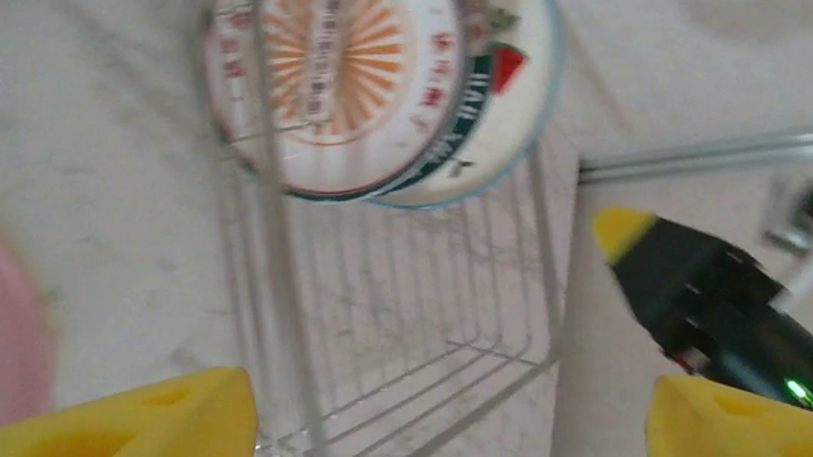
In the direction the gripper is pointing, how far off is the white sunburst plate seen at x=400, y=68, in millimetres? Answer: 290
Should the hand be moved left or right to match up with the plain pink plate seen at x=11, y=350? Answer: left
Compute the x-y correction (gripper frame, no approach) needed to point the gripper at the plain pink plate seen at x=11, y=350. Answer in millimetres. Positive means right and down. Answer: (-204, 113)
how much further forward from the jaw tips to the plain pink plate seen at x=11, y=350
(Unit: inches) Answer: 5.2
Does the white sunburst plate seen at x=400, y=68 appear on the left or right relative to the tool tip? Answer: left
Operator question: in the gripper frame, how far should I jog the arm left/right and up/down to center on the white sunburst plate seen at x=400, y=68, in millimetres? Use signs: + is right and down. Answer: (-35, 26)
